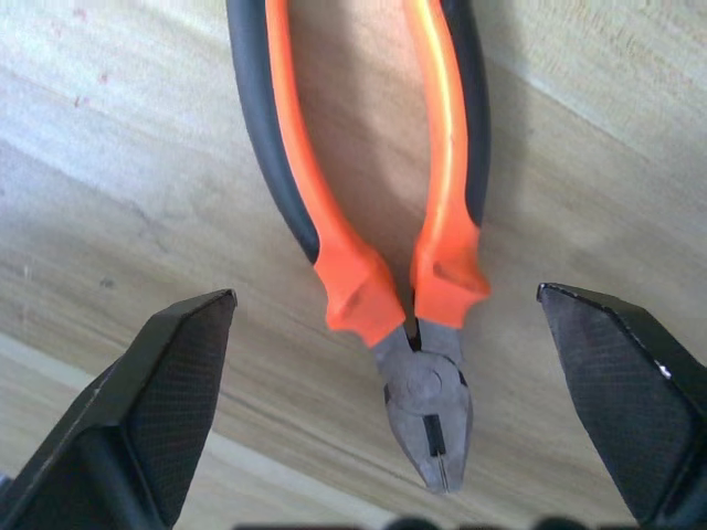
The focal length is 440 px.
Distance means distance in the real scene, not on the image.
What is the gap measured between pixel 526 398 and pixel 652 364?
0.245 ft

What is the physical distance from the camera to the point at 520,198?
111 mm

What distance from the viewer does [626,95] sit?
0.341ft

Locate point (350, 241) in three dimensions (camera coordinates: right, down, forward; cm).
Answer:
(0.0, -0.5, 9.7)

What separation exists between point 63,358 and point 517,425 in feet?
0.47

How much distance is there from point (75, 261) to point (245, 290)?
0.160 feet

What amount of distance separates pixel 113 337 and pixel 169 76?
0.08 meters

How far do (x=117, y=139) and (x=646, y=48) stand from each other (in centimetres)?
13.0

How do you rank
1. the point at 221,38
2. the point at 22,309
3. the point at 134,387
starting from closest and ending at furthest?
the point at 134,387, the point at 221,38, the point at 22,309

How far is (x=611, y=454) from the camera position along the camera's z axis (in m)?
0.08

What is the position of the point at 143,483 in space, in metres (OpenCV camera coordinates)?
(-0.030, 0.032, 0.064)

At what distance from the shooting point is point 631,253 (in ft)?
0.39

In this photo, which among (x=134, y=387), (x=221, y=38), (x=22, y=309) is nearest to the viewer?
(x=134, y=387)

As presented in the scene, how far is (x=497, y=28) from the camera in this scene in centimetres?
9.9

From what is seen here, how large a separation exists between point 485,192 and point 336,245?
3.6cm

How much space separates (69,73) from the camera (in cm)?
10.4

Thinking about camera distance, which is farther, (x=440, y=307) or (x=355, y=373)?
(x=355, y=373)

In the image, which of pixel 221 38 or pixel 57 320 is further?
pixel 57 320

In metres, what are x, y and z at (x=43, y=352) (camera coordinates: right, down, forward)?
(-0.096, 0.027, 0.135)

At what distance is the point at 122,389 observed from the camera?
0.206 feet

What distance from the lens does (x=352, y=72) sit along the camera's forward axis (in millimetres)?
102

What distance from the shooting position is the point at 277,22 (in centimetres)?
8.5
